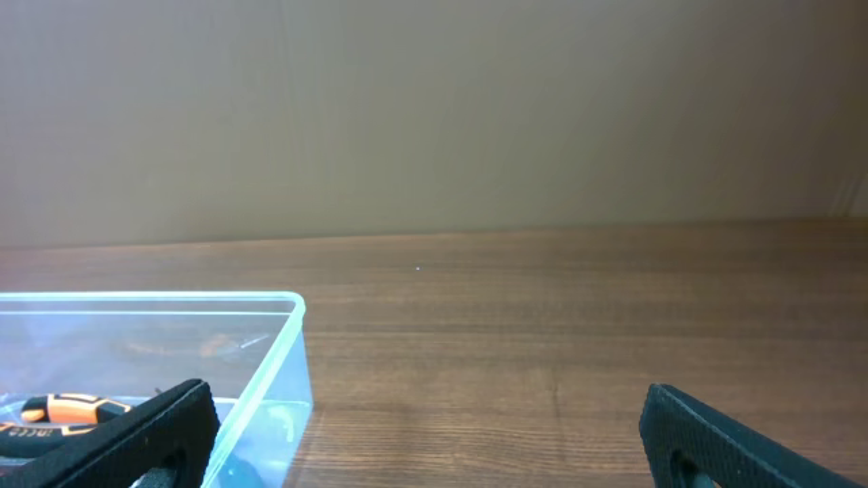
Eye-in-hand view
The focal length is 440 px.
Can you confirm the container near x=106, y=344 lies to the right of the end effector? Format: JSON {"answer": false}
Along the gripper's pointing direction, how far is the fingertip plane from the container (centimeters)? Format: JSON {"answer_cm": 20.7}
